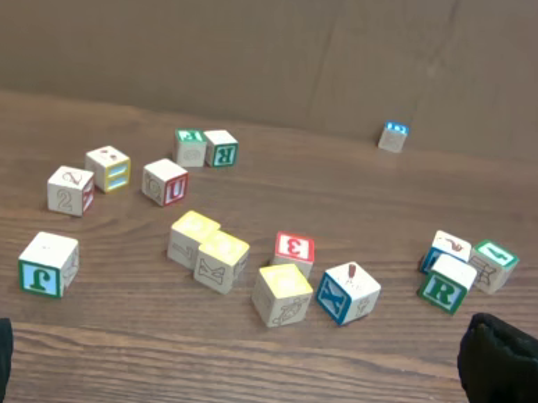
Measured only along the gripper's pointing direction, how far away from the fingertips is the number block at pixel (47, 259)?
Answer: The number block at pixel (47, 259) lies ahead of the gripper tips, along the gripper axis, by 175 mm.
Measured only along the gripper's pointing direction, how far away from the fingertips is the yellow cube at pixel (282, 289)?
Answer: The yellow cube at pixel (282, 289) lies ahead of the gripper tips, along the gripper axis, by 174 mm.
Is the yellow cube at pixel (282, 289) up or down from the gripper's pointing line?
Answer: To aim directly at the yellow cube at pixel (282, 289), the end effector must shift, in its own frame, down.
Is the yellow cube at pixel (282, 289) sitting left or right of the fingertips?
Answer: Relative to the gripper, the yellow cube at pixel (282, 289) is on the right.
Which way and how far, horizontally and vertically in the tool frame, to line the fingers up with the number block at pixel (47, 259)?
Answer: The sideways and vertical offset from the gripper's axis to the number block at pixel (47, 259) is 113 mm to the left and 108 mm down.
